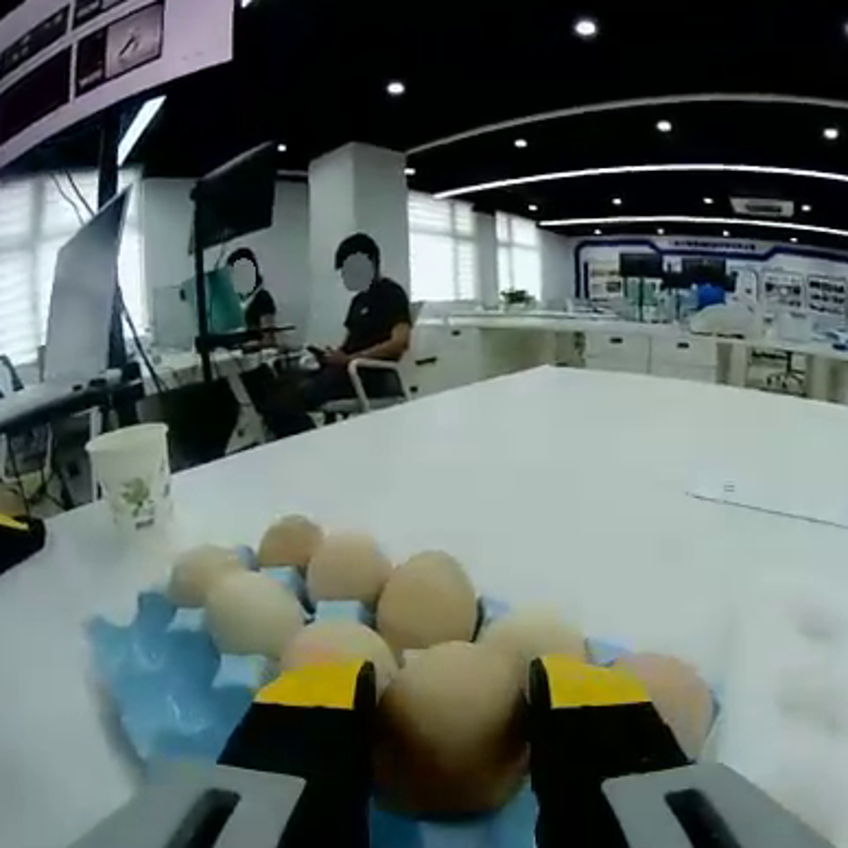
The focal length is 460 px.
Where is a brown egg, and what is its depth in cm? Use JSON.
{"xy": [427, 606], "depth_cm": 16.4}
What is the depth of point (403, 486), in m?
0.40
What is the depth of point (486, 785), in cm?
8.3
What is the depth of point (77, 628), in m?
0.19
